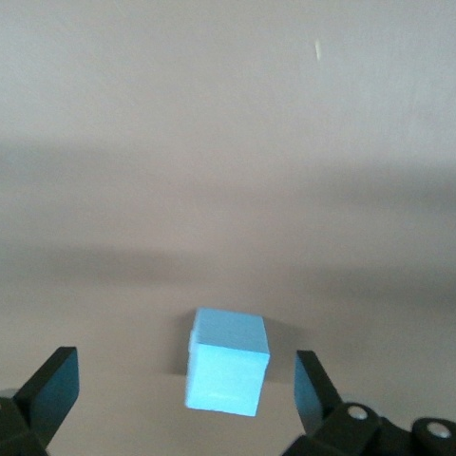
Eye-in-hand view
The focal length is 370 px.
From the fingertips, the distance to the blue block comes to 11.9 cm.
